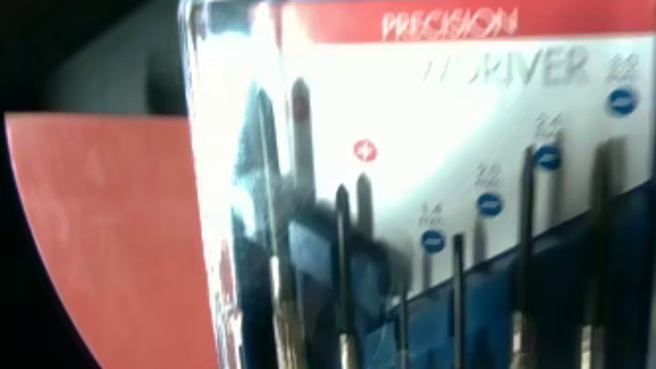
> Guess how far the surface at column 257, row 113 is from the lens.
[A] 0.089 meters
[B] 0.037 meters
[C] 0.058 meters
[A] 0.089 meters
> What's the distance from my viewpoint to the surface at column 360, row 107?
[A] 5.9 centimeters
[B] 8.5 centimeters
[B] 8.5 centimeters
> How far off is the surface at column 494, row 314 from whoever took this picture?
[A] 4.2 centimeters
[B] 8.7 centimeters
[B] 8.7 centimeters
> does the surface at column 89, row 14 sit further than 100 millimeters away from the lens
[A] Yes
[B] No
[A] Yes
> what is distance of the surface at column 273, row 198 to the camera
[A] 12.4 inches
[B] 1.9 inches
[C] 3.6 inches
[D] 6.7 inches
[C] 3.6 inches
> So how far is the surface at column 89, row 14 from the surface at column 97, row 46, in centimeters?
0.7 centimeters
